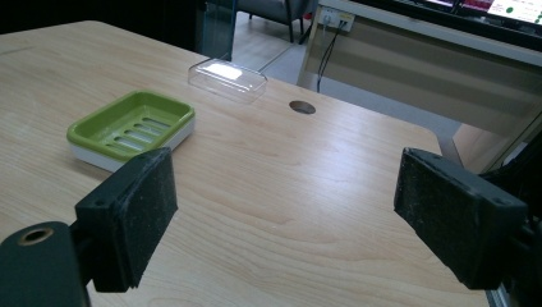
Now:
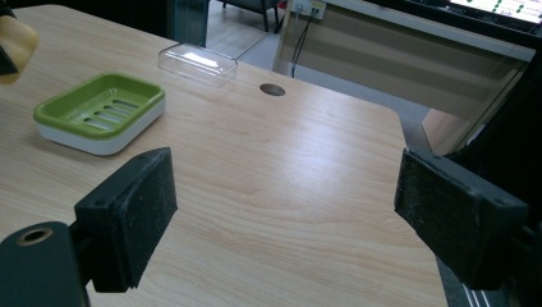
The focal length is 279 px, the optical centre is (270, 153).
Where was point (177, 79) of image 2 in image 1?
[206, 96]
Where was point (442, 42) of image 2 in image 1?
[479, 55]
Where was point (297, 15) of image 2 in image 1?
[324, 28]
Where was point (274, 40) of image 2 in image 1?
[298, 50]
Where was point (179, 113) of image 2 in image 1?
[208, 131]
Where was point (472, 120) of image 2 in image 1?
[511, 138]
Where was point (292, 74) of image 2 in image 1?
[317, 87]
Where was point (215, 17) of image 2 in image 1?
[241, 28]
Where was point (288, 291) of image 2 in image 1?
out of view
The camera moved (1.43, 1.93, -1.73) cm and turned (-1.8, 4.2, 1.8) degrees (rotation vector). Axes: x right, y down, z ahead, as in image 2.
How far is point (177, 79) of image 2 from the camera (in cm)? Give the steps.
Match in image 1: (206, 96)
Lens distortion: small
With the camera's turn undone = (206, 96) rotated by (1.8, -4.2, -1.8) degrees = (182, 88)
Parallax in y = 88 - 79 = 9 px, too small to triangulate
Depth ≈ 48.4 cm
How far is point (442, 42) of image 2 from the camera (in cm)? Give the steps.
Match in image 1: (479, 55)
Lens distortion: small
With the camera's turn undone = (479, 55) rotated by (1.8, -4.2, -1.8) degrees = (448, 44)
Parallax in x = 448 - 442 = 6 px, too small to triangulate
Depth ≈ 133.0 cm
